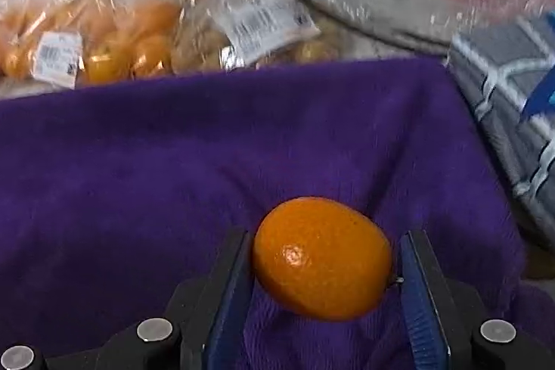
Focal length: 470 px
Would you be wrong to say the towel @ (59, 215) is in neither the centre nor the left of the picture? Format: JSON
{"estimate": "yes"}

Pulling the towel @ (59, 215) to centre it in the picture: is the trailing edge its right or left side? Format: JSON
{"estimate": "left"}

